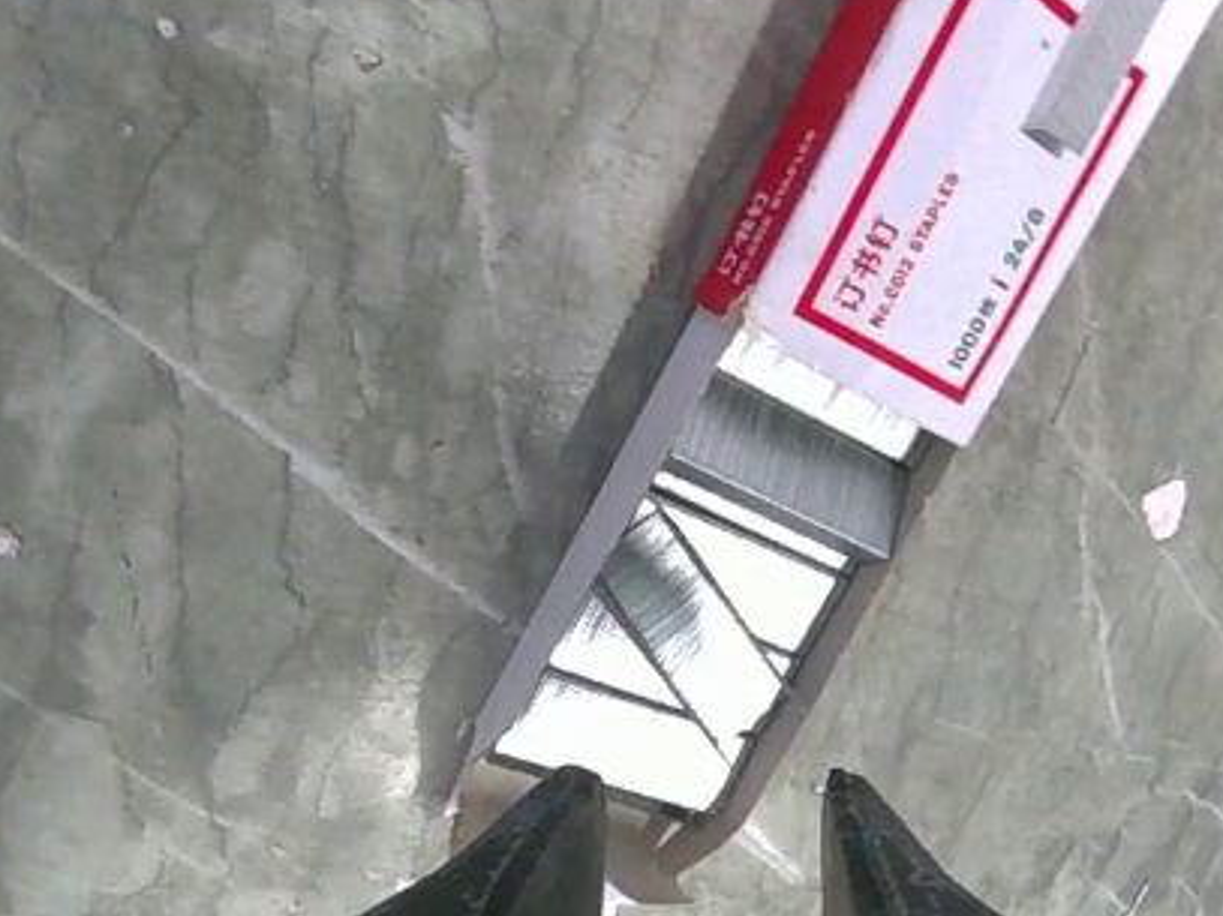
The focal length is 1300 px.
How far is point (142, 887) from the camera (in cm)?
15.9
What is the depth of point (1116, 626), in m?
0.209
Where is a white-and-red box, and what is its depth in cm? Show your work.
Pixel: (921, 208)
Edge pixels: (833, 23), (1112, 189)
Apparent size = √((1112 − 833)² + (189 − 23)²) = 325 px
Real size ≈ 3.8 cm
Distance from the camera = focal length × real size / apparent size = 1300 × 3.8 / 325 = 15.2 cm
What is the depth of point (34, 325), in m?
0.129
